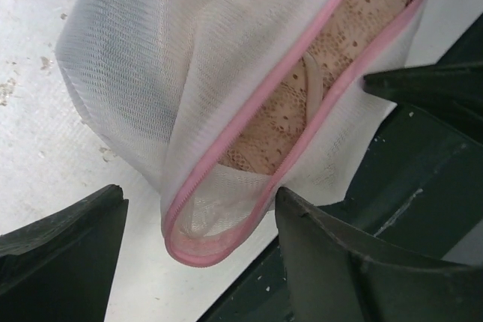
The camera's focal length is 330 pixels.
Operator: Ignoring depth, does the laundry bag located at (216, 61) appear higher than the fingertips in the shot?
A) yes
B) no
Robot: A
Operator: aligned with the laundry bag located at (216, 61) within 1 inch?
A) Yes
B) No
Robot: B
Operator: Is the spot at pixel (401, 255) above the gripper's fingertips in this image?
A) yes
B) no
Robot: B
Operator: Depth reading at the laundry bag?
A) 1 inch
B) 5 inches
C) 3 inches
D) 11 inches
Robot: B
